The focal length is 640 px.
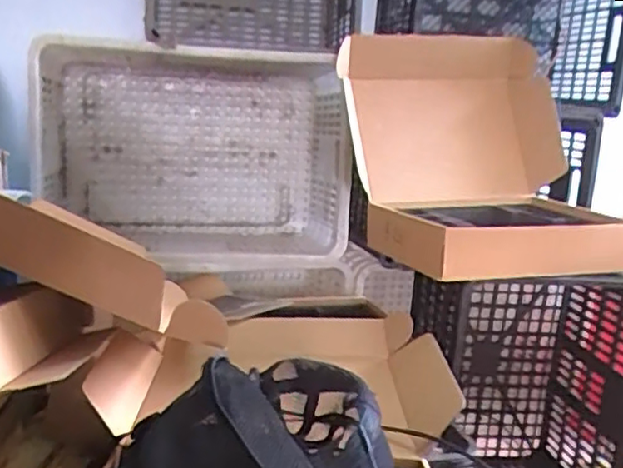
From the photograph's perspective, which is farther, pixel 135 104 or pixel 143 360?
pixel 135 104

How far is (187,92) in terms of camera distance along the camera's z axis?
1227 mm

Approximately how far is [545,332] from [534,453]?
254 mm

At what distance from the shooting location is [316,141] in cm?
135.3

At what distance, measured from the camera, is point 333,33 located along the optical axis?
1.21 meters

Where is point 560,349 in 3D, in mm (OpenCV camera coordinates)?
(483, 224, 1264)

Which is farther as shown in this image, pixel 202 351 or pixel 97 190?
pixel 97 190

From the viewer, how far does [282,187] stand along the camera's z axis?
136.9 centimetres

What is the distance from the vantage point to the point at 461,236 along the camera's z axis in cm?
96.8

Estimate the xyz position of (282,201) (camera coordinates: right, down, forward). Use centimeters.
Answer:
(-6.2, -6.8, 136.2)

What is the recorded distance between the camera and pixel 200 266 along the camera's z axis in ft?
3.82

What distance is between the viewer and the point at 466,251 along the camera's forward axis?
974mm

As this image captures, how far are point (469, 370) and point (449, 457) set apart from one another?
45.0 centimetres

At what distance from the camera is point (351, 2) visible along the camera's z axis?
3.787 feet

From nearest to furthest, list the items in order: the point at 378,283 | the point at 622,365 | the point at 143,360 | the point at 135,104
the point at 143,360
the point at 622,365
the point at 135,104
the point at 378,283

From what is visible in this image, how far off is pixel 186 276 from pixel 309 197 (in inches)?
12.70

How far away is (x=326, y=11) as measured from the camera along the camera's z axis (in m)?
1.26

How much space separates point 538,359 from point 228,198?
71.4cm

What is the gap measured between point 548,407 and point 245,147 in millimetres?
798

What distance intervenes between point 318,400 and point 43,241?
35.8 cm

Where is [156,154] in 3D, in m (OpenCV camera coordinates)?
(-0.317, -0.163, 1.303)

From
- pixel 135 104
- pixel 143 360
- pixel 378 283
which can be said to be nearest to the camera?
pixel 143 360

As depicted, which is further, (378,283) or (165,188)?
(378,283)
